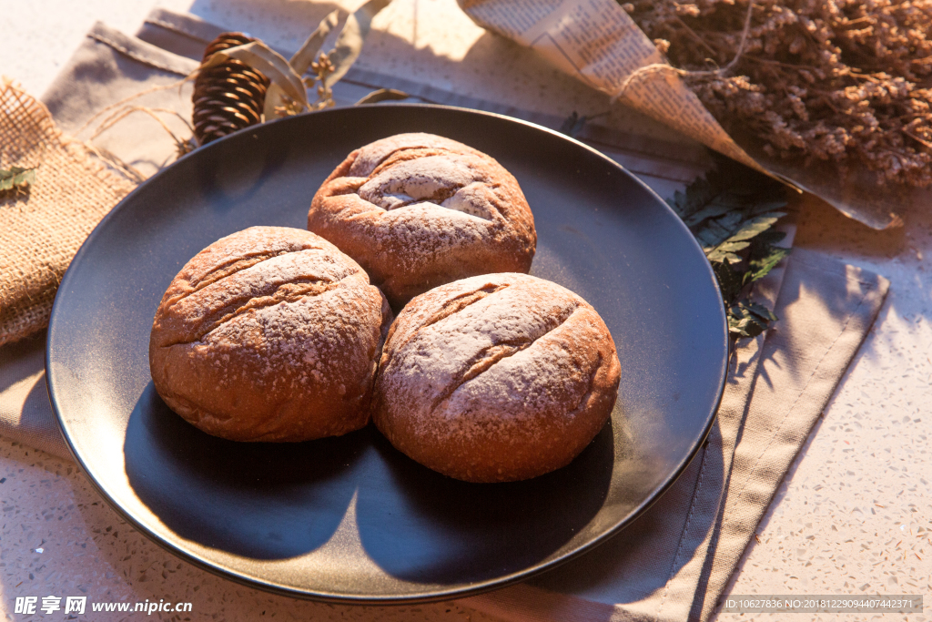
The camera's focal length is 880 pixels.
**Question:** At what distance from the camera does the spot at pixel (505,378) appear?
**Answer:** I'd say 0.304 meters.

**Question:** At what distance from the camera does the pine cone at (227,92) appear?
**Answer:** I'd say 0.433 meters.

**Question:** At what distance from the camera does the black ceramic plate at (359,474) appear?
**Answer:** I'd say 0.316 meters.

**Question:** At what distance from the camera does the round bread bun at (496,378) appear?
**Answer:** I'd say 0.304 meters.

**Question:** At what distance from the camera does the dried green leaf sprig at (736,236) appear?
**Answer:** I'd say 0.405 meters.

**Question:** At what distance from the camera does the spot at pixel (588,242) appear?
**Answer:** I'd say 0.392 meters.

